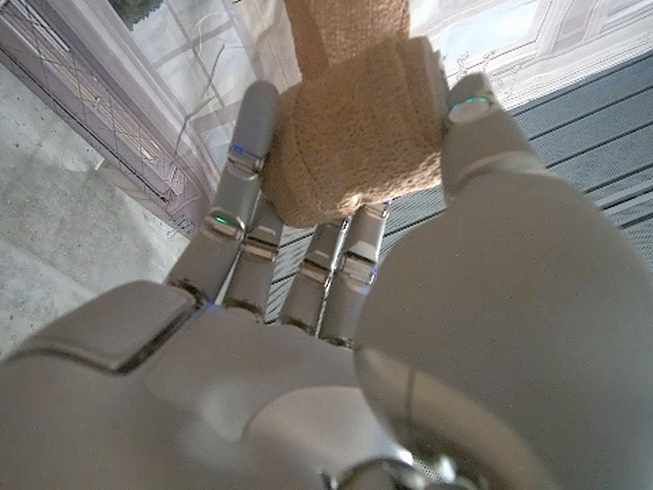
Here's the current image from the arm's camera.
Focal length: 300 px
depth of the spot at pixel <416, 368> (cm) = 5
nearer to lens (the spot at pixel <218, 64> / the spot at pixel <78, 138>) = spot at pixel <218, 64>
the spot at pixel <202, 101> depth (cm) = 62
further back: the spot at pixel <581, 52> or the spot at pixel <510, 165> = spot at pixel <581, 52>
